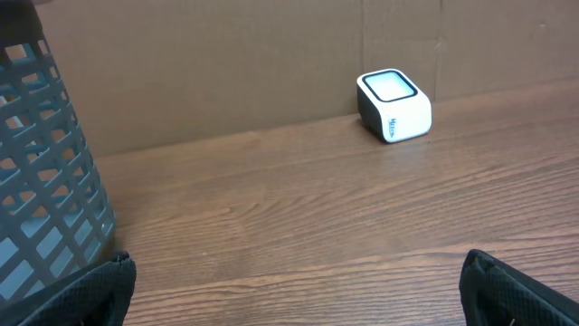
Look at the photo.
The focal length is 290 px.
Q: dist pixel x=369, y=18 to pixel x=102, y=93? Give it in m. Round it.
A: Best guess: 0.53 m.
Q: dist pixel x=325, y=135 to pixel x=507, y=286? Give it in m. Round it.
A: Best guess: 0.48 m.
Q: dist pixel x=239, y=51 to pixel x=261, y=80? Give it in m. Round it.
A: Best guess: 0.07 m.
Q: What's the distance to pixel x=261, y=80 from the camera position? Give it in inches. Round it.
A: 23 in from the camera.
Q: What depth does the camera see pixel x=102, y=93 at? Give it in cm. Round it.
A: I'd estimate 58 cm.
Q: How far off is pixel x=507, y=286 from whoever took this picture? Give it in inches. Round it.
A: That's 3 in.
